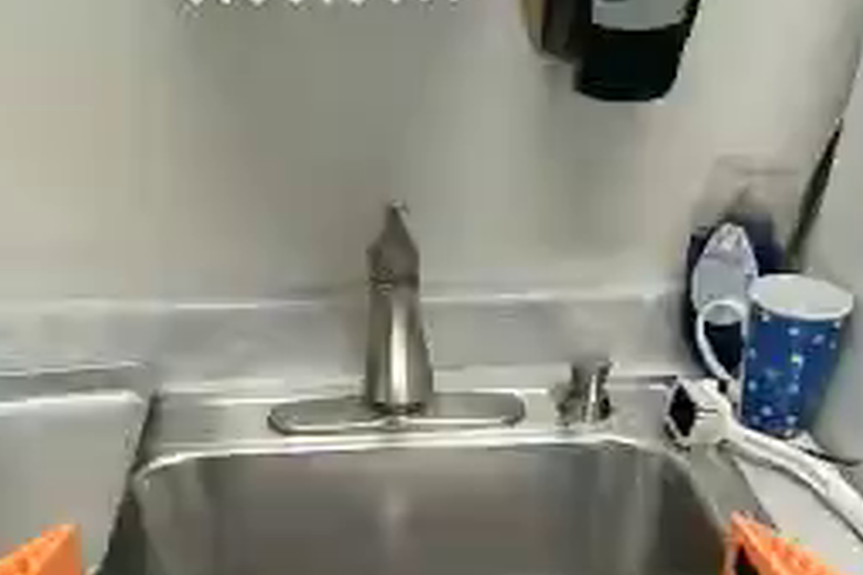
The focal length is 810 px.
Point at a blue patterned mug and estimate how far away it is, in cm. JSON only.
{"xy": [797, 312], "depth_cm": 71.3}
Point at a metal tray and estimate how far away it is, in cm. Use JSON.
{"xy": [1, 458], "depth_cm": 79.1}
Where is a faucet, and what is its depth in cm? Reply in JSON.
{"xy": [407, 373], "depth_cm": 77.1}
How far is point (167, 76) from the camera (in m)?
0.749
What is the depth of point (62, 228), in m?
0.819
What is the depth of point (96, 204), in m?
0.808
